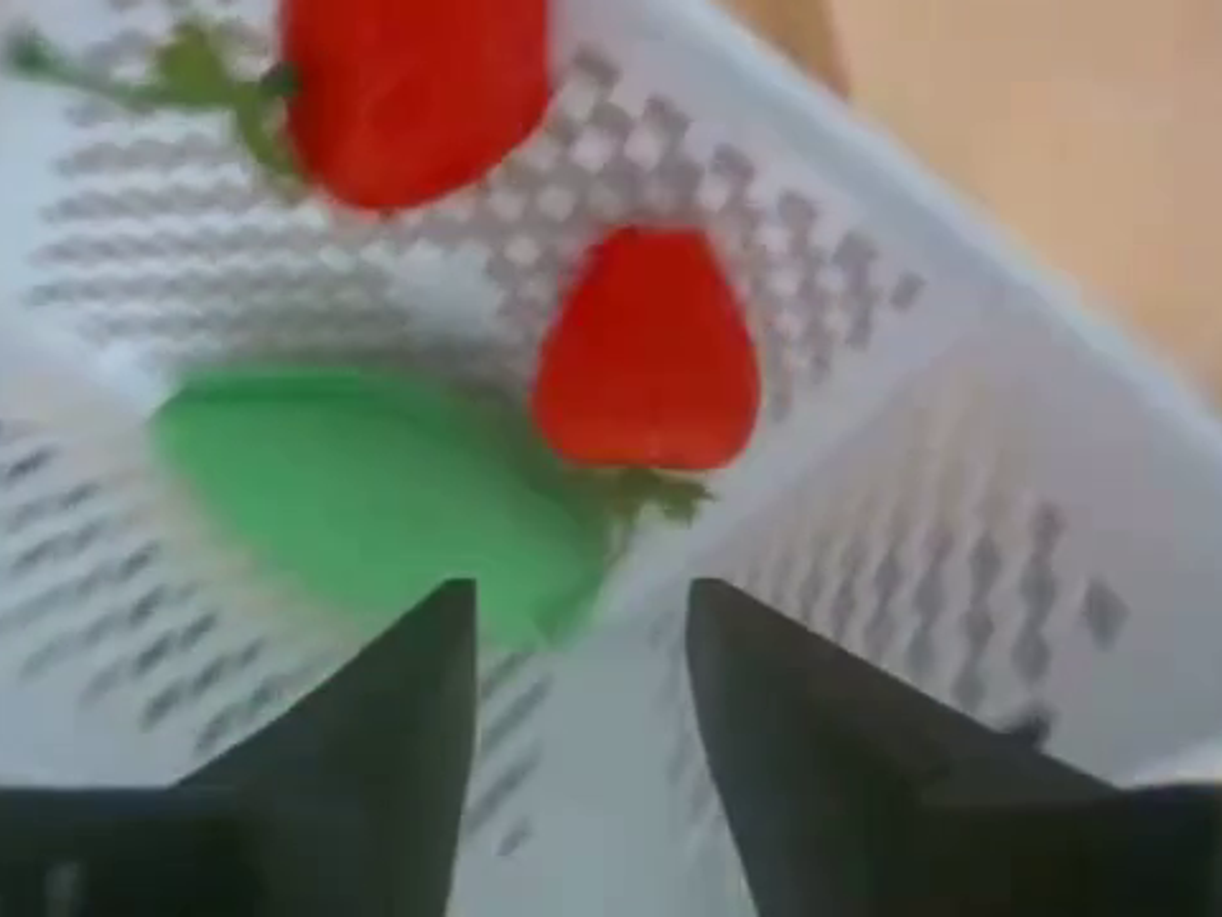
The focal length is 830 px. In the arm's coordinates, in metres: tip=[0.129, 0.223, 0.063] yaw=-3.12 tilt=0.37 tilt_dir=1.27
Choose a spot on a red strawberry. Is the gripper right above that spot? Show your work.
Red strawberry: pixel (650, 373)
Going straight down, the gripper lands at: (608, 421)
Offset right in the image: about 0.006 m
Offset up in the image: about 0.008 m
Image right, in the arm's axes = (cos(yaw), sin(yaw)) = (cos(-3.12), sin(-3.12)) = (-1.000, -0.022)
Image up, in the arm's axes = (-sin(yaw), cos(yaw)) = (0.022, -1.000)
Move = offset right * image right + offset up * image up = 0.006 * (-1.000, -0.022) + 0.008 * (0.022, -1.000) = (-0.006, -0.008) m
Target = tip + move = (0.129, 0.223) + (-0.006, -0.008) = (0.123, 0.215) m
Length of the move = sqrt((-0.006)^2 + (-0.008)^2) = 0.010 m
Lined up (within 0.02 m)? 0.010 < 0.02, so yes
